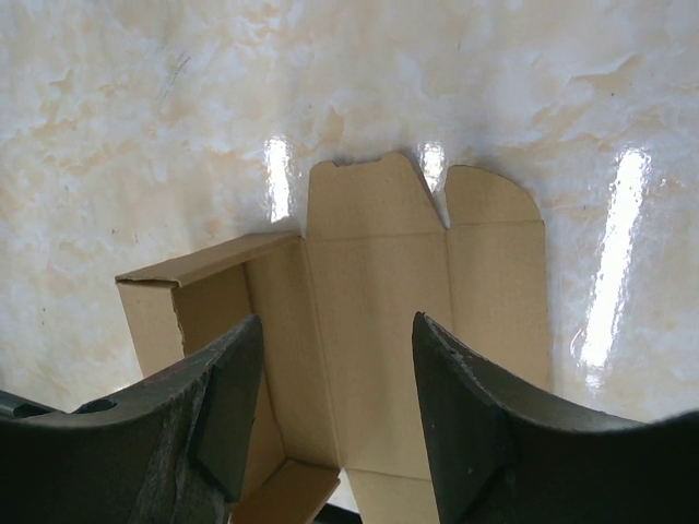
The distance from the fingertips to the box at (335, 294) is one hundred twenty-seven millimetres.
